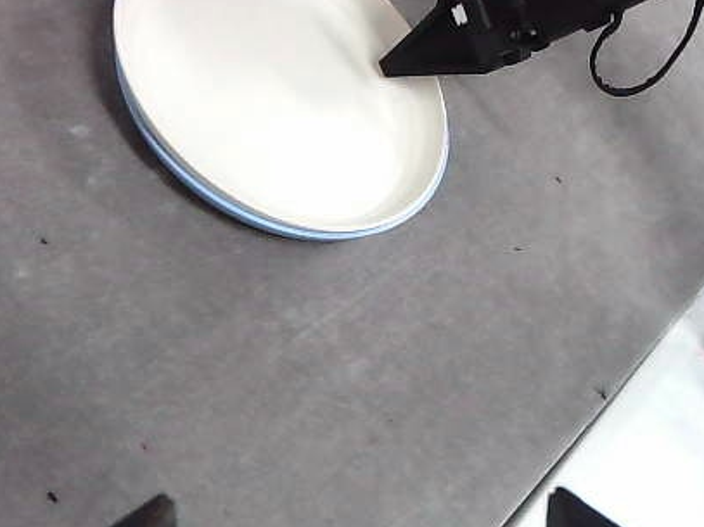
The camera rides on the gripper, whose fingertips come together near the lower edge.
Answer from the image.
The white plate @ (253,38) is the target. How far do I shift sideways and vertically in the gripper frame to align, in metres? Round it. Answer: The gripper should go 0.07 metres left and 0.07 metres up.
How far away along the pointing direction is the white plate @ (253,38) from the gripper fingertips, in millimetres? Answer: 417 millimetres from the fingertips.
